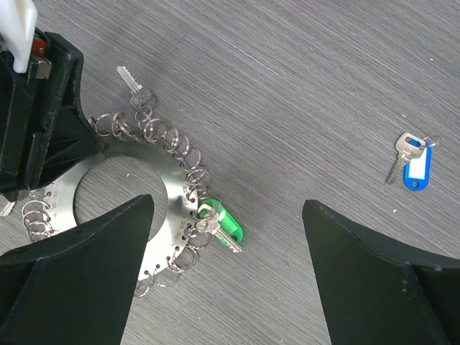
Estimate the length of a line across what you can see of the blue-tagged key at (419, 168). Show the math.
Actual span ≈ 2.3 cm
Endpoints: (405, 167), (430, 169)
Span in pixels = sqrt((430 - 405)^2 + (169 - 167)^2) = 25 px
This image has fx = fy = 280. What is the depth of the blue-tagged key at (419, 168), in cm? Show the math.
Depth = focal length * actual span / span in pixels = 280 * 2.3 / 25 = 25.8 cm
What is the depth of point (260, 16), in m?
0.272
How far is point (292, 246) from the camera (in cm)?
25.5
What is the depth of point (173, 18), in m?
0.271
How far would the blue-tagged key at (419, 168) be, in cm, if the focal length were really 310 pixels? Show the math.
Depth = focal length * actual span / span in pixels = 310 * 2.3 / 25 = 28.5 cm
